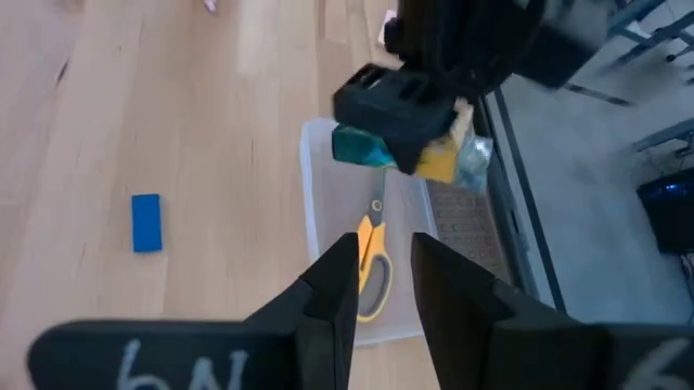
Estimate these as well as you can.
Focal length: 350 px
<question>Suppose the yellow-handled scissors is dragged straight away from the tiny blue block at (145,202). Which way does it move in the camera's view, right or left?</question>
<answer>right</answer>
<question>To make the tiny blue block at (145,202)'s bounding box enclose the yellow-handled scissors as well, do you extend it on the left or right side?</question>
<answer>right</answer>
